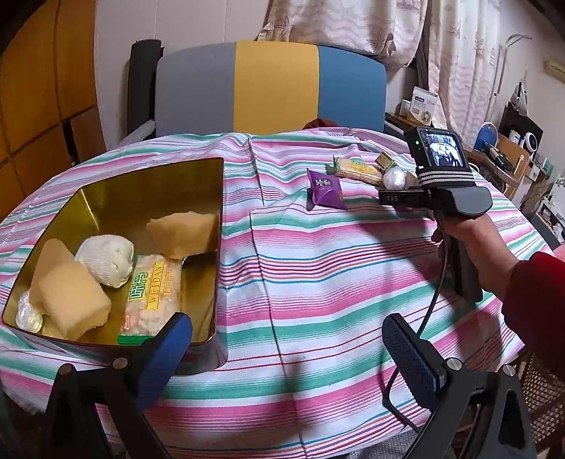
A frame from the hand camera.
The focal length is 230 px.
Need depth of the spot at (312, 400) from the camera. 5.2 in
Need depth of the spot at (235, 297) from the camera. 7.8 in
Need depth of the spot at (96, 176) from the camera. 15.6 in
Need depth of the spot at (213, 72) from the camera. 31.3 in
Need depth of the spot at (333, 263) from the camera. 9.4 in
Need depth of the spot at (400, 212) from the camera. 13.1 in
